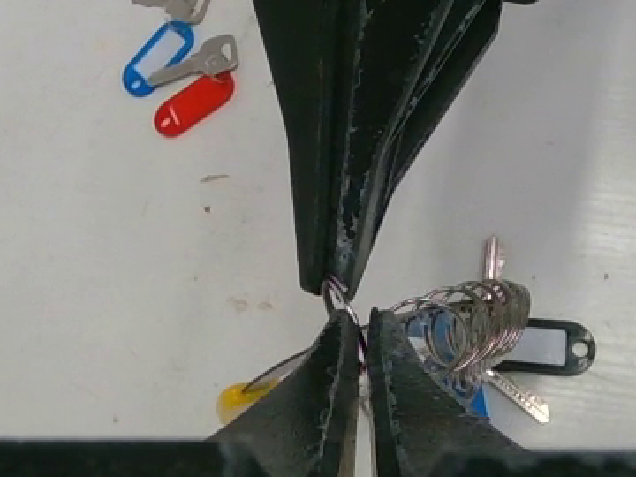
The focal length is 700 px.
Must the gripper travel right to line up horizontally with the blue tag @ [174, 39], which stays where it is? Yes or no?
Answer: no
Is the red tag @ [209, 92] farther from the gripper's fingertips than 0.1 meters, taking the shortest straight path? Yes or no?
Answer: yes
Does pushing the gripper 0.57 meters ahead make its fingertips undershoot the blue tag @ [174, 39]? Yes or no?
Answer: no
